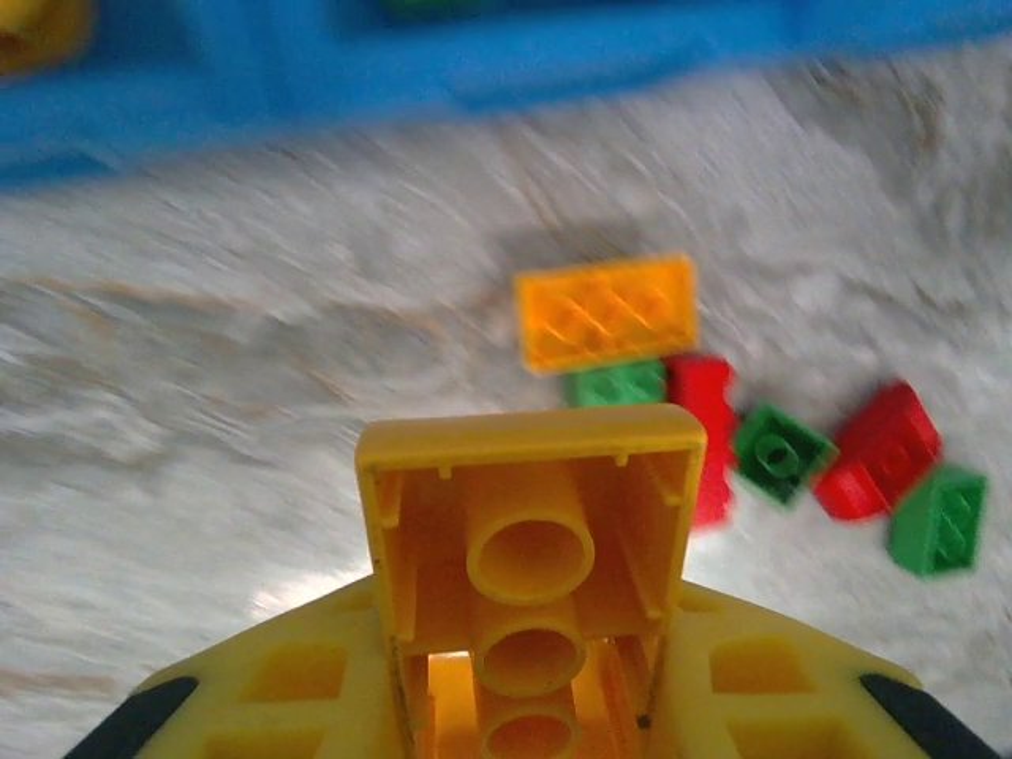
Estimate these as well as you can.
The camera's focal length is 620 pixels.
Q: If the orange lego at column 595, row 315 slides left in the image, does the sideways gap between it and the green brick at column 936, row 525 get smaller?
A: no
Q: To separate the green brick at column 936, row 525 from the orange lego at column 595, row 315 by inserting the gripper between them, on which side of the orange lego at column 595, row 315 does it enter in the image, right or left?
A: right
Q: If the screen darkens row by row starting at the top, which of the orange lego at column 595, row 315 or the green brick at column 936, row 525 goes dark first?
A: the orange lego
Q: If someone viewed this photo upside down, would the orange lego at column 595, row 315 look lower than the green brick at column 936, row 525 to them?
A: yes
